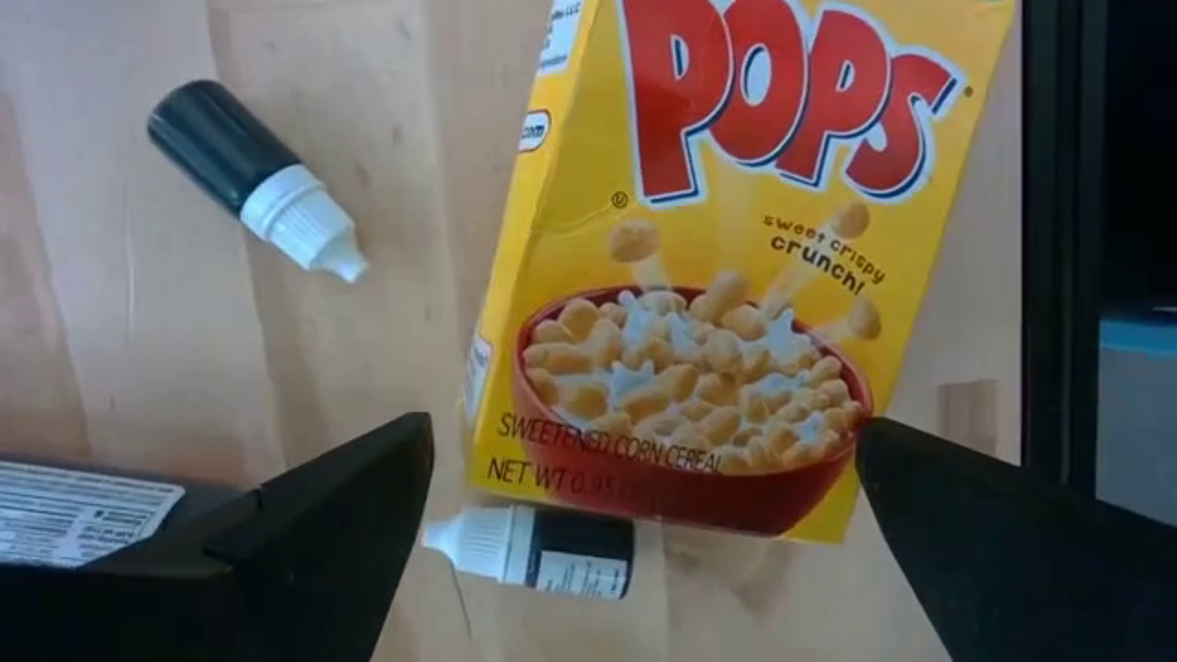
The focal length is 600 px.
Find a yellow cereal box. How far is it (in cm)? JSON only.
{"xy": [727, 258], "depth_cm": 10.4}
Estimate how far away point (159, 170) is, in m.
0.130
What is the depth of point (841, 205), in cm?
10.6
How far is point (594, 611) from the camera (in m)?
0.159
